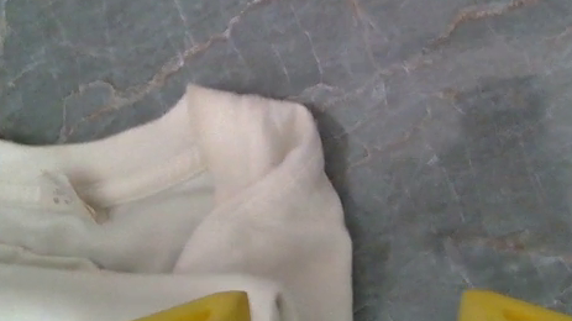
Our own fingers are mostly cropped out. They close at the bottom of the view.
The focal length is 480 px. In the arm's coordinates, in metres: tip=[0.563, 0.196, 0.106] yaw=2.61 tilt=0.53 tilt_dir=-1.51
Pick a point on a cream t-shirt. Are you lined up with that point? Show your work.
Cream t-shirt: at (85, 238)
Going straight down, the gripper lands at: (426, 226)
Error right in the picture ≈ -0.147 m
Error up in the picture ≈ -0.014 m
Picture right, in the arm's axes = (cos(yaw), sin(yaw)) = (cos(2.61), sin(2.61)) = (-0.862, 0.507)
Picture up, in the arm's axes = (-sin(yaw), cos(yaw)) = (-0.507, -0.862)
Move = error right * picture right + error up * picture up = -0.147 * (-0.862, 0.507) + (-0.014) * (-0.507, -0.862) = (0.134, -0.062) m
Goal = tip + move = (0.563, 0.196) + (0.134, -0.062) = (0.697, 0.134) m
Length of the move = sqrt(0.134^2 + (-0.062)^2) = 0.148 m
Lined up (within 0.02 m)? 0.148 >= 0.02, so no
